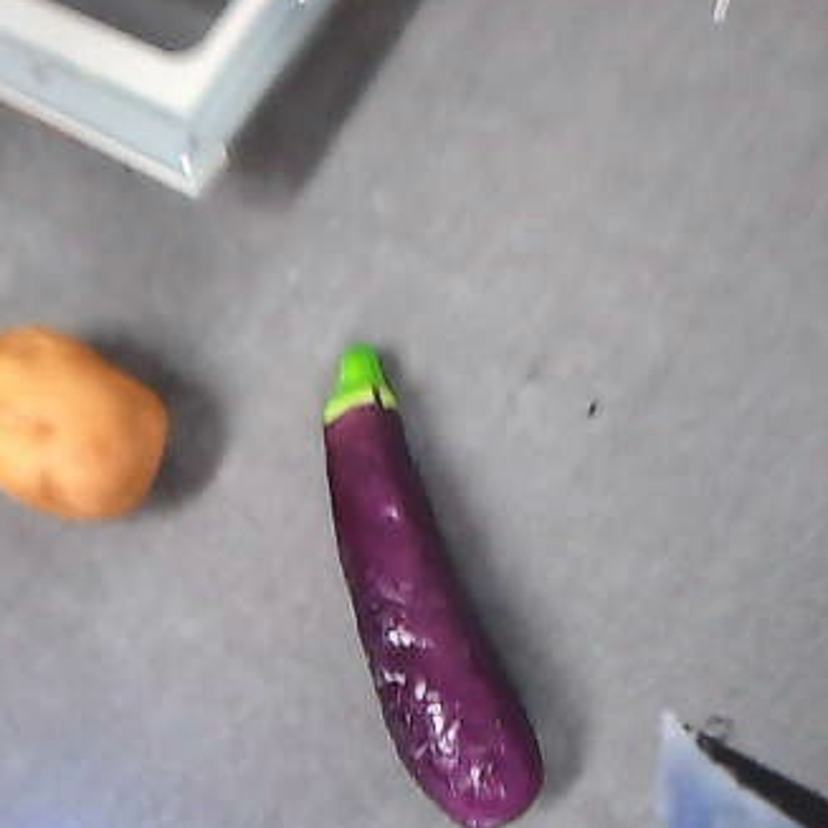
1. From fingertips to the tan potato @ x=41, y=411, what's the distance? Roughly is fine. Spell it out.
Twenty-eight centimetres.
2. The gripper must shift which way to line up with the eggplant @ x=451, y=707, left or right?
Right.
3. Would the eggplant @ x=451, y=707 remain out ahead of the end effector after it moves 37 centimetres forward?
No.
